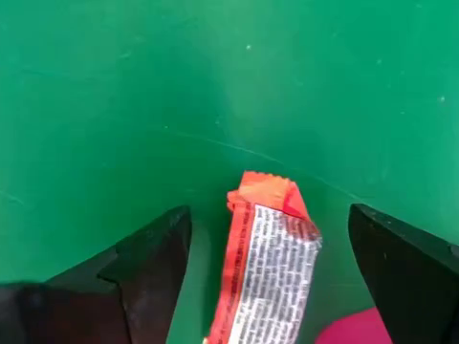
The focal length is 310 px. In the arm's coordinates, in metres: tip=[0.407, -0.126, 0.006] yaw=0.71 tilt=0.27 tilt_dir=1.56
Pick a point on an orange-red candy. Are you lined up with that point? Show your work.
Orange-red candy: pixel (266, 260)
Where the gripper would land: (267, 225)
Error right in the picture ~ -0.004 m
Error up in the picture ~ -0.006 m
Picture right, in the arm's axes = (cos(yaw), sin(yaw)) = (cos(0.71), sin(0.71)) = (0.758, 0.652)
Picture up, in the arm's axes = (-sin(yaw), cos(yaw)) = (-0.652, 0.758)
Move = error right * picture right + error up * picture up = -0.004 * (0.758, 0.652) + (-0.006) * (-0.652, 0.758) = (0.001, -0.007) m
Target = tip + move = (0.407, -0.126) + (0.001, -0.007) = (0.408, -0.133) m
Distance to move = sqrt(0.001**2 + (-0.007)**2) = 0.007 m
Lined up (within 0.02 m)? 0.007 < 0.02, so yes
